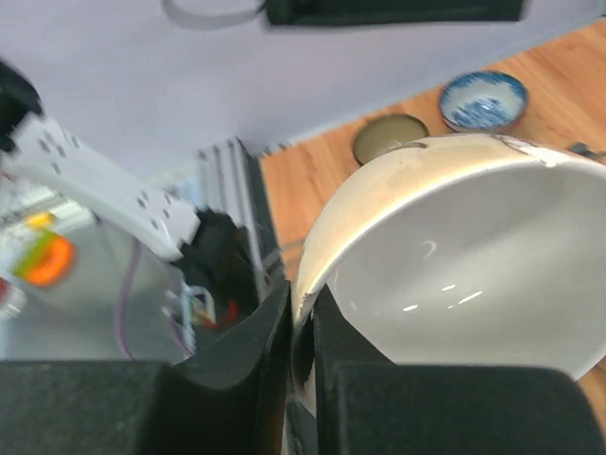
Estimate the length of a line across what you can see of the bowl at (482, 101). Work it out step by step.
Physical size ≈ 11.9 cm
Edge pixels: (438, 102), (527, 100)
Size in pixels = √((527 - 438)² + (102 - 100)²) = 89 px
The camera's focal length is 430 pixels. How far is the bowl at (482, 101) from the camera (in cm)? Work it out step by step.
Depth = focal length · physical size / size in pixels = 430 · 11.9 / 89 = 57.5 cm
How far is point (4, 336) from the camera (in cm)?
71.8
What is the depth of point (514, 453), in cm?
3.0
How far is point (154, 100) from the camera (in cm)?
70.9
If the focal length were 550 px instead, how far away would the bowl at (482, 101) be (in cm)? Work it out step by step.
Depth = focal length · physical size / size in pixels = 550 · 11.9 / 89 = 73.5 cm
